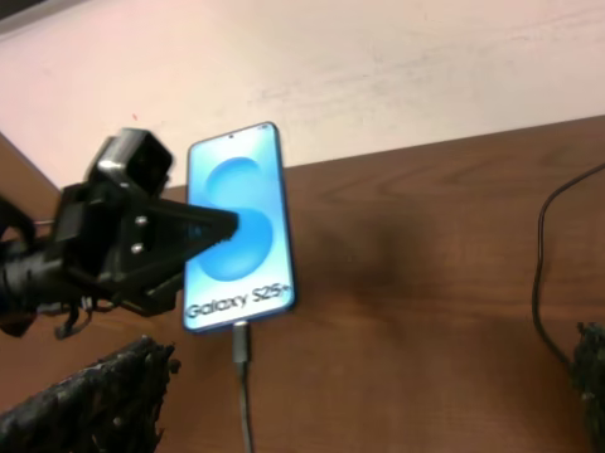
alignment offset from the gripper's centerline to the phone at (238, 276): 8 cm to the left and 7 cm down
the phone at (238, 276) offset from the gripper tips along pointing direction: 15 cm
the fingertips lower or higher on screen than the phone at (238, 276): lower
